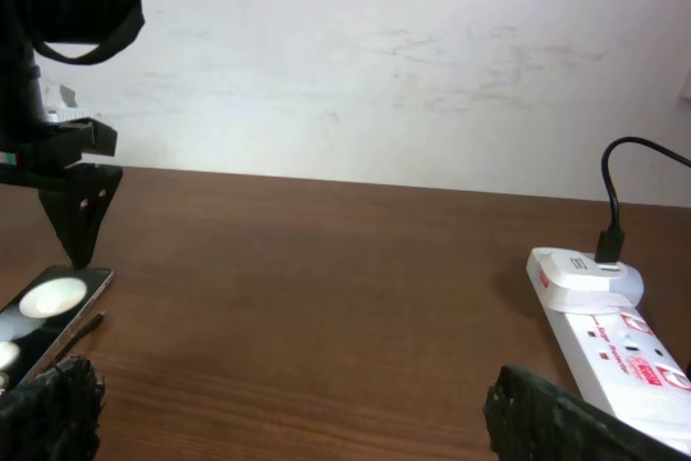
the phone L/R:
Left
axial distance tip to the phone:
0.182 m
